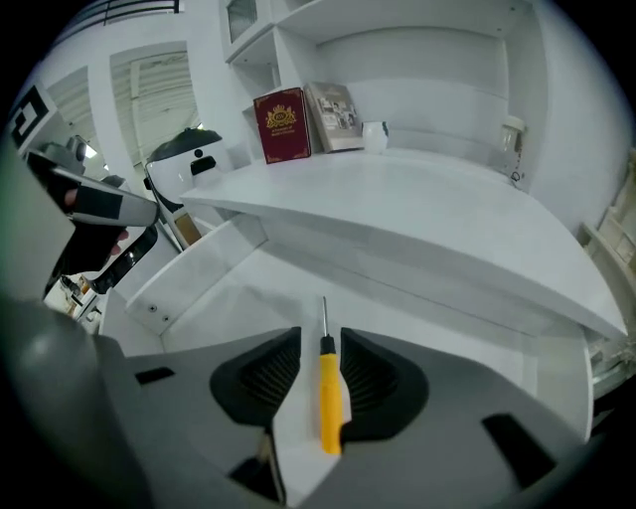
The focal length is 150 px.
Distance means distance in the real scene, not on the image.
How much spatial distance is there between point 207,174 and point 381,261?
3.568 feet

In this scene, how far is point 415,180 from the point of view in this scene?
0.535 feet

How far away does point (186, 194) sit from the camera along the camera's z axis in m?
0.39

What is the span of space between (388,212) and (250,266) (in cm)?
25.4

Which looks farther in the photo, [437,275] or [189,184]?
[189,184]

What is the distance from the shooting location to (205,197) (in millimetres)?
241

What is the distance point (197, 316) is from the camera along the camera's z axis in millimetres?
195

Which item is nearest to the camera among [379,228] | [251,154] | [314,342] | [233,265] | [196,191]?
[379,228]

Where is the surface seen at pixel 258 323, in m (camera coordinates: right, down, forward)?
(-0.084, 0.095, 0.184)

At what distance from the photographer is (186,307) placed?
0.20 m

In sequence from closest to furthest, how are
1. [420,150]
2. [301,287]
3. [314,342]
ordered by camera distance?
[314,342]
[301,287]
[420,150]

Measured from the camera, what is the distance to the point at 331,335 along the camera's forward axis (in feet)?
0.54

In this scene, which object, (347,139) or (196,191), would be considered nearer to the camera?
(196,191)

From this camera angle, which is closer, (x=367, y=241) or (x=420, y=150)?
(x=367, y=241)

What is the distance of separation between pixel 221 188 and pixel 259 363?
0.34 metres

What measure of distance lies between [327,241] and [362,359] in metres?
0.17

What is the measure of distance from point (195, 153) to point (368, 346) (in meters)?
1.14

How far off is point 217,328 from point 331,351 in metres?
0.17

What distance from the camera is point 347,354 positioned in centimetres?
9.1

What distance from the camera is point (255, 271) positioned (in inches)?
10.19

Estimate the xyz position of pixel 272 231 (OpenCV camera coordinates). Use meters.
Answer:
(-0.097, -0.046, 0.294)

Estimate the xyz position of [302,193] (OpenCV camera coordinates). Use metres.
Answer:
(-0.020, -0.065, 0.153)

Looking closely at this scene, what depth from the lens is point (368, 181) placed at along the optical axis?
16.7 cm
